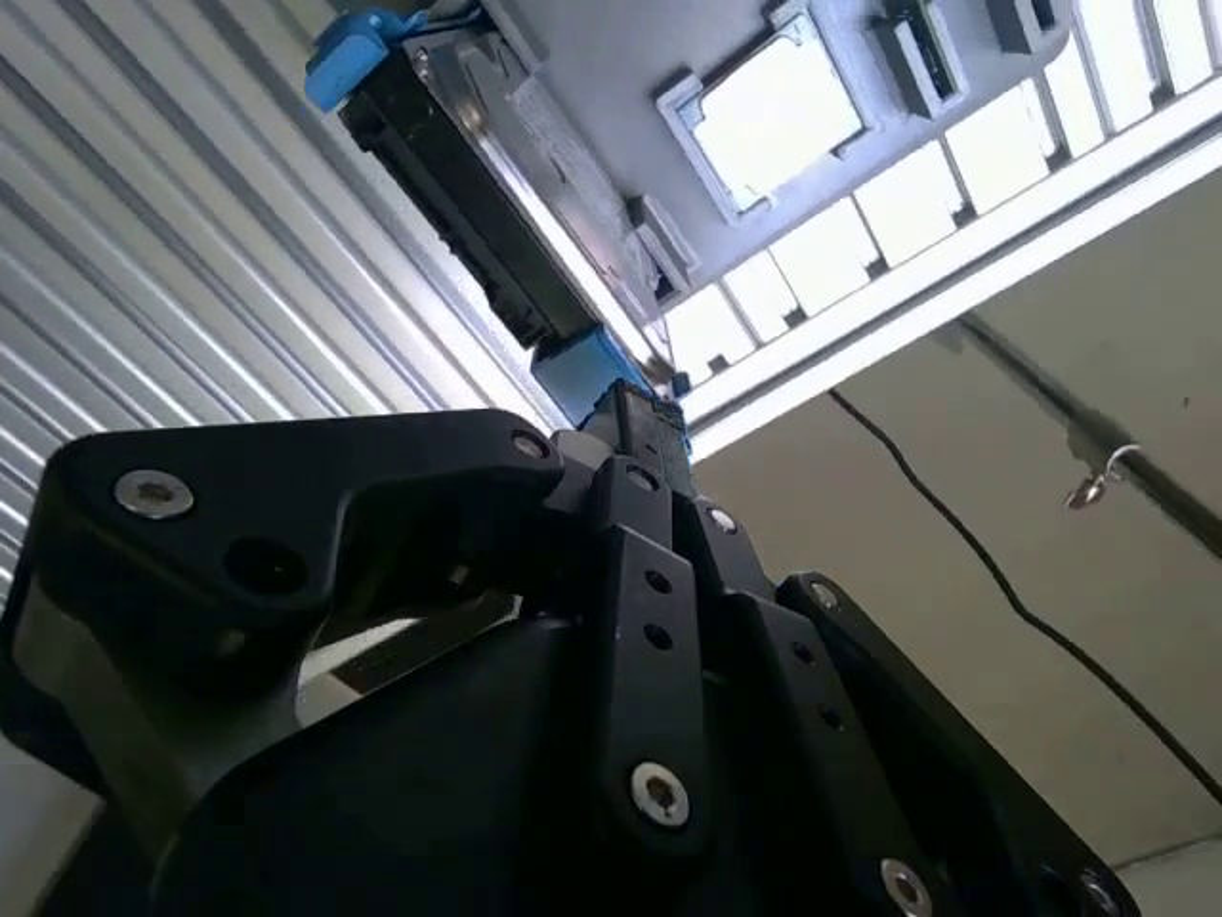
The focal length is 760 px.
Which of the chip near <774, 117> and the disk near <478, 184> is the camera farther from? chip
